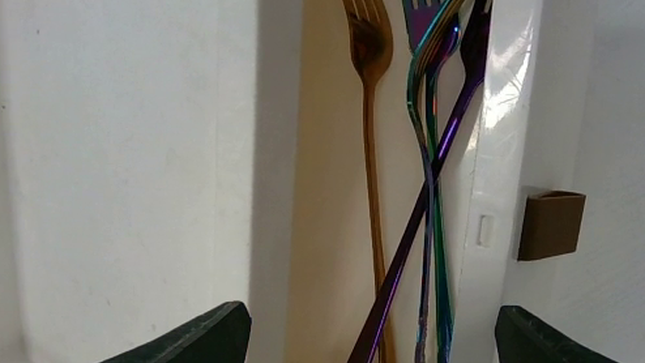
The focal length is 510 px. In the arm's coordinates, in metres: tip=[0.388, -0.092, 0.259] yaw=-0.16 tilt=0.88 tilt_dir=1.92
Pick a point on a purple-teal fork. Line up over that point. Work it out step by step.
Purple-teal fork: pixel (475, 38)
Where the gripper would land: (558, 239)
Offset right in the picture: about -0.001 m
Offset up in the picture: about 0.096 m
Picture right, in the arm's axes = (cos(yaw), sin(yaw)) = (cos(-0.16), sin(-0.16)) = (0.987, -0.159)
Picture up, in the arm's axes = (-sin(yaw), cos(yaw)) = (0.159, 0.987)
Move = offset right * picture right + offset up * picture up = -0.001 * (0.987, -0.159) + 0.096 * (0.159, 0.987) = (0.014, 0.095) m
New position = tip + move = (0.388, -0.092) + (0.014, 0.095) = (0.402, 0.003) m
Length of the move = sqrt(0.014^2 + 0.095^2) = 0.096 m
Already lined up (within 0.02 m)? 0.096 >= 0.02, so no
